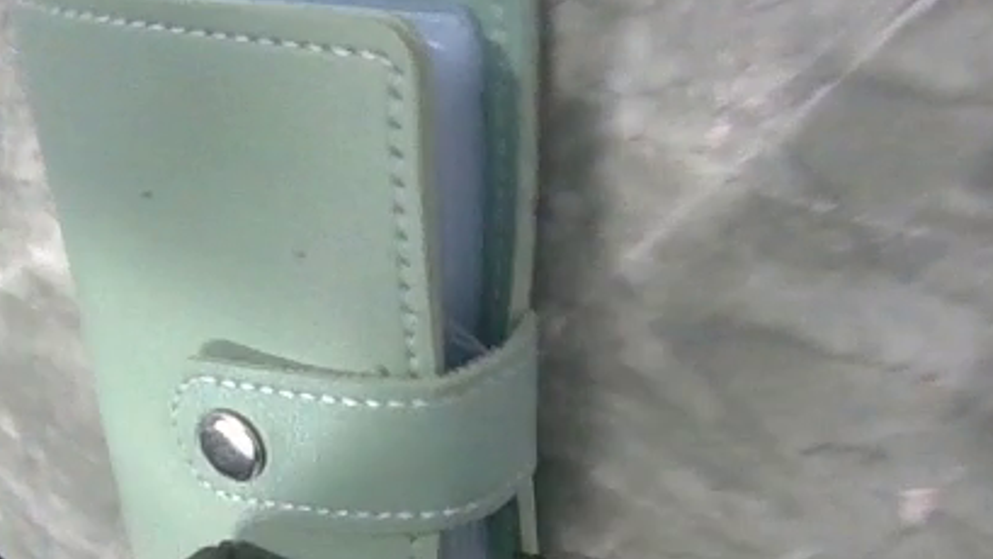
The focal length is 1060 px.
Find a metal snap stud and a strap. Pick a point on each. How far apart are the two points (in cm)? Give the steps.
Metal snap stud: pixel (229, 443), depth ≈ 13.5 cm
Strap: pixel (394, 453), depth ≈ 12.4 cm
Offset in the image plane ≈ 2.1 cm
Depth offset = 13.5 − 12.4 = 1.1 cm
Total distance = √(offset in the image plane² + depth offset²) = √(2.1² + 1.1²) = 2.4 cm
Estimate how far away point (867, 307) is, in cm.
11.0
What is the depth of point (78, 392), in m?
0.22
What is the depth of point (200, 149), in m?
0.12
